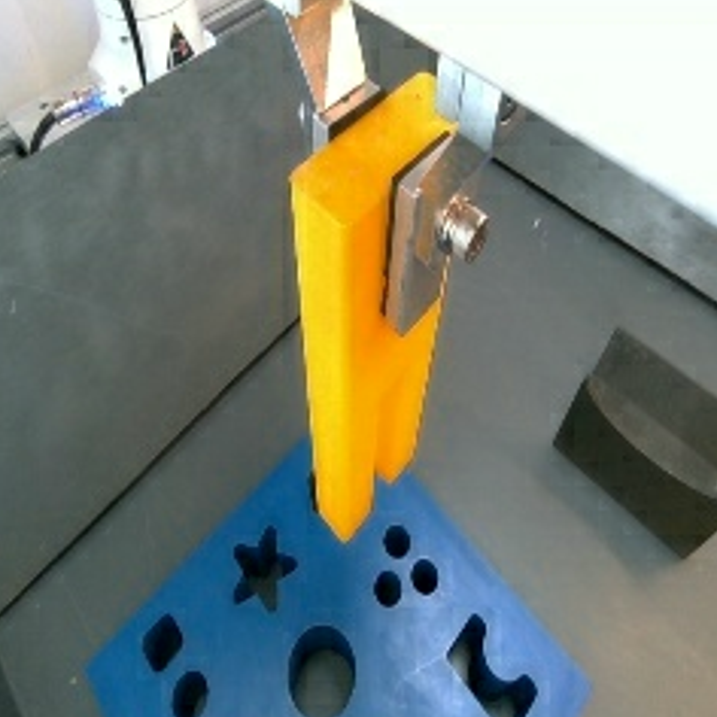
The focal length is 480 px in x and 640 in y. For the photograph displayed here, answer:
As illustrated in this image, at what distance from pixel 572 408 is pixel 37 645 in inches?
17.35

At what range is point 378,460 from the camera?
235 millimetres

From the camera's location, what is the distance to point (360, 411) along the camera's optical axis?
0.546ft

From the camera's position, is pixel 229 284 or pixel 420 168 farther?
pixel 229 284

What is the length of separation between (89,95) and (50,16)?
0.120 meters

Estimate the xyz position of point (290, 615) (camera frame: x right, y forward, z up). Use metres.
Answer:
(-0.045, 0.311, -0.128)

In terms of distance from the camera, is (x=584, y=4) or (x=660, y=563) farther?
(x=660, y=563)

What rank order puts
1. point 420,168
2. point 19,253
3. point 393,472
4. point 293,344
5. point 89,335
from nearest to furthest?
1. point 420,168
2. point 393,472
3. point 19,253
4. point 89,335
5. point 293,344

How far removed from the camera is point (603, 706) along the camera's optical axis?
1.088 feet

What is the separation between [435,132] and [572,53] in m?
0.063

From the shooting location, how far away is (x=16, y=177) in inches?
13.52

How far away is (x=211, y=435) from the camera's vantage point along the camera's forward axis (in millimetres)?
432

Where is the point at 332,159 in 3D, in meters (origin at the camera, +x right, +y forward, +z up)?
(-0.007, 0.124, 0.039)

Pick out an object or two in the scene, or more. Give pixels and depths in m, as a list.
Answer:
- blue board (180,621): 0.309 m

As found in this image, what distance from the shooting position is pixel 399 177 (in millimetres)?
119

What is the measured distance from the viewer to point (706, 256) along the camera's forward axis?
0.506 metres

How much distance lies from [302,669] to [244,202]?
0.313 meters

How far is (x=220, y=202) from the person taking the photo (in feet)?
1.451
